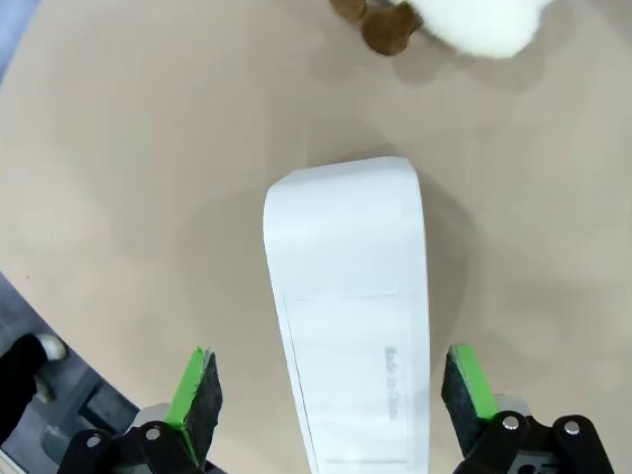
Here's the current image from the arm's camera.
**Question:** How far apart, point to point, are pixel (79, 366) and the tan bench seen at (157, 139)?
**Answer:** Approx. 164.5 cm

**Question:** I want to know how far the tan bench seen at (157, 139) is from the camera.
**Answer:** Approx. 18.5 cm

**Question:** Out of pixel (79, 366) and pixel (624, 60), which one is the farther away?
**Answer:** Pixel (79, 366)

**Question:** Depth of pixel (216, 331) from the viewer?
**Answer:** Approx. 21.2 cm

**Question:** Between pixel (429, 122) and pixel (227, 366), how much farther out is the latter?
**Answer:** Approx. 5.3 cm

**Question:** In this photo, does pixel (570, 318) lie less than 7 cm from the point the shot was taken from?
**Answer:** No

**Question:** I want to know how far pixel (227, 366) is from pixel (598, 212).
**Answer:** Approx. 21.2 cm

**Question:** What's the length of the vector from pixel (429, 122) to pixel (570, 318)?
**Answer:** Approx. 12.4 cm

